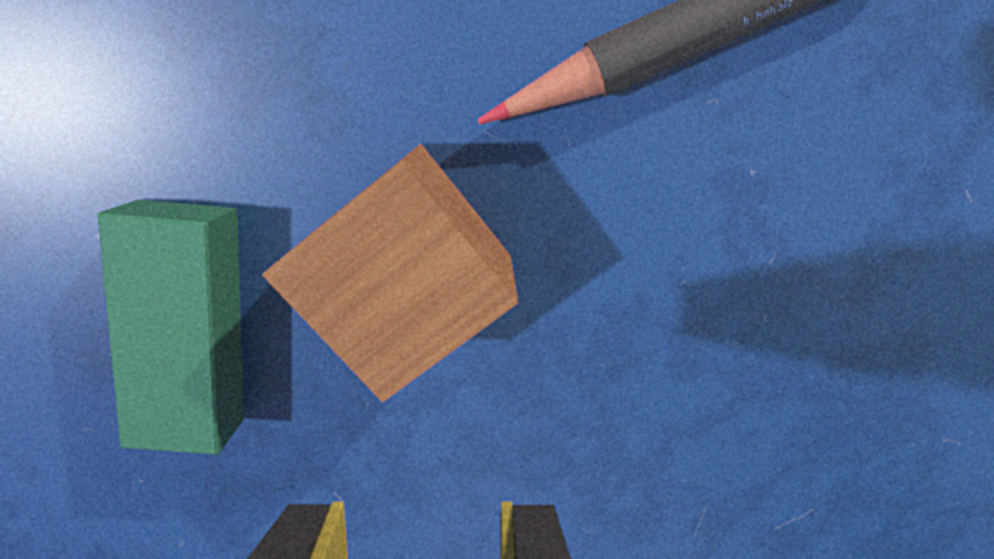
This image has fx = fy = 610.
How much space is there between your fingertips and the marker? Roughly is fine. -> 137 mm
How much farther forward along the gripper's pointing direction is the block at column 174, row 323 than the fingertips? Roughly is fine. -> 91 mm
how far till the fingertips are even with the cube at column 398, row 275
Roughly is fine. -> 68 mm
